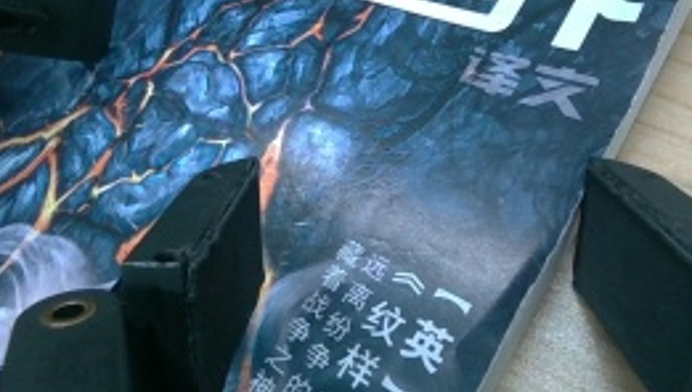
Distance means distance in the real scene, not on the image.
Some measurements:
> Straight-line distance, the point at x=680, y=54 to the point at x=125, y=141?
About 133 mm
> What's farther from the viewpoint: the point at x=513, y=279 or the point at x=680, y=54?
The point at x=680, y=54
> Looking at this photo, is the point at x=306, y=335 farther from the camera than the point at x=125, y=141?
No
